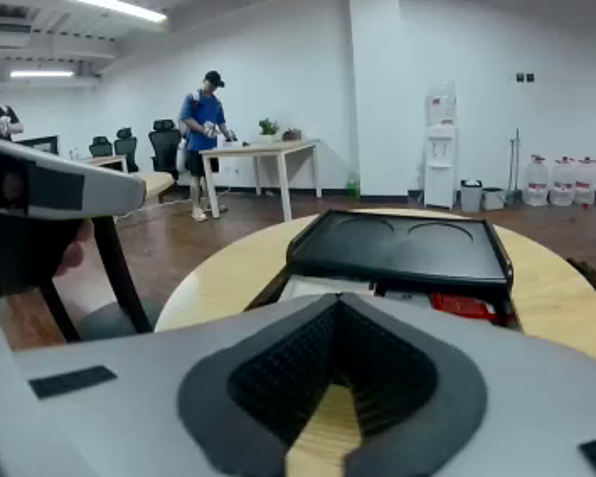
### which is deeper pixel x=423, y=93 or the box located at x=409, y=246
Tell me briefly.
Pixel x=423, y=93.

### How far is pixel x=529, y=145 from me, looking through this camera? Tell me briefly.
1.87 m, roughly.

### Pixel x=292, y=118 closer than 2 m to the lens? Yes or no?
No

